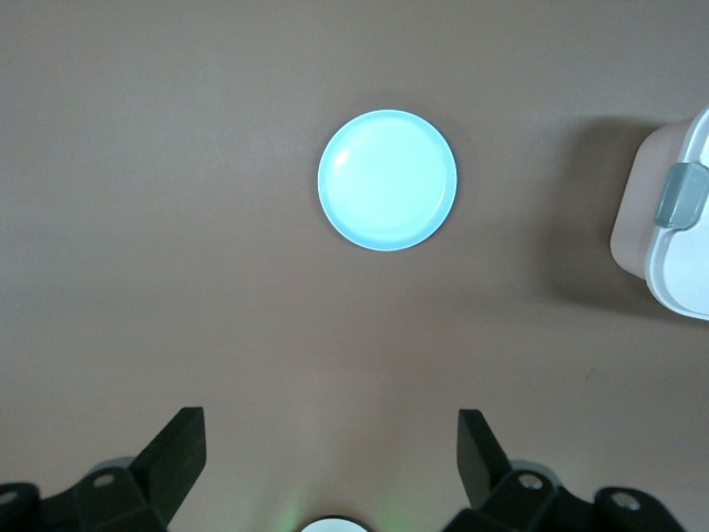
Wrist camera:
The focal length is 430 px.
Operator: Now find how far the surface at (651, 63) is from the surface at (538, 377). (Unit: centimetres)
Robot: ~44.6 centimetres
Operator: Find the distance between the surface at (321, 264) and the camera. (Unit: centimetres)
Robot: The surface at (321, 264) sits about 62.3 centimetres away.
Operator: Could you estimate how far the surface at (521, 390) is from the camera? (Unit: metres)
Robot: Depth: 0.646 metres.
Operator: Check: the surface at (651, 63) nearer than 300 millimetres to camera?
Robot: no
